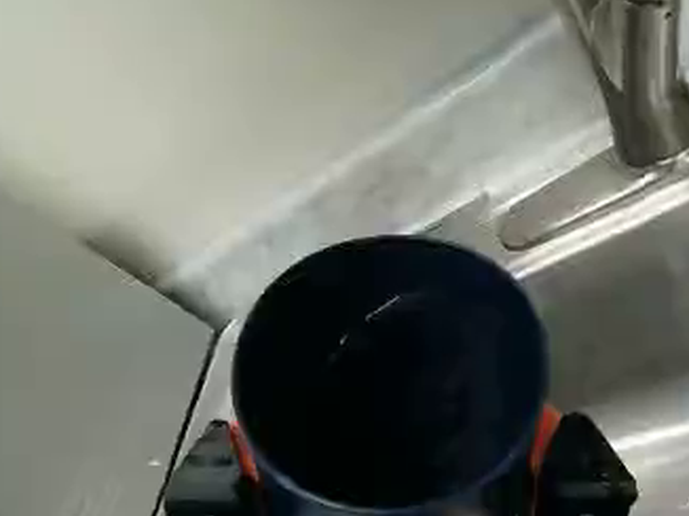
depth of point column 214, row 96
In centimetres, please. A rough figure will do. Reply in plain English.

Somewhere near 48 centimeters.

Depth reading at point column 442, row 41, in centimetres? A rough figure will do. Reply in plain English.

42 centimeters.

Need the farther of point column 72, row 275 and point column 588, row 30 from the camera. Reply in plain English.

Point column 72, row 275 is more distant.

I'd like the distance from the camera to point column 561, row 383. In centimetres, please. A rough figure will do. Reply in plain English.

Its depth is about 42 centimeters.

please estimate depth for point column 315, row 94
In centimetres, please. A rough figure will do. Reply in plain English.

Point column 315, row 94 sits about 46 centimeters away.

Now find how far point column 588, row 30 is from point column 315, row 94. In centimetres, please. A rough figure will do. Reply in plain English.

Looks like 24 centimeters.

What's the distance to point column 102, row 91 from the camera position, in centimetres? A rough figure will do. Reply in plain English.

The camera is 49 centimeters from point column 102, row 91.

